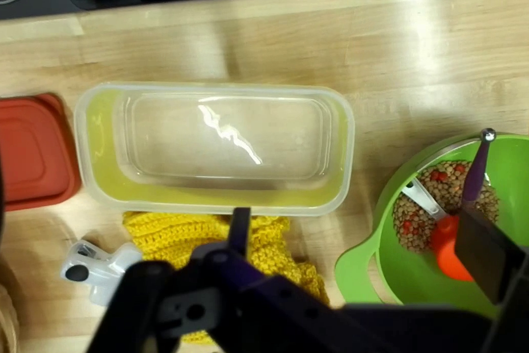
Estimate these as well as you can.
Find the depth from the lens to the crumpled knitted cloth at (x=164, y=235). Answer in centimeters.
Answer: about 39.7cm
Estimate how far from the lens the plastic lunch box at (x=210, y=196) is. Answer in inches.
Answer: about 15.0in
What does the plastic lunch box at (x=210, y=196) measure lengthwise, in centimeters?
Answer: about 24.4cm
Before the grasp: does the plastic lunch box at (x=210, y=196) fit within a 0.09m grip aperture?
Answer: no
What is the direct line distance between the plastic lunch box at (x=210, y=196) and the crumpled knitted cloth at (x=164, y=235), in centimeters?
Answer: about 6.9cm
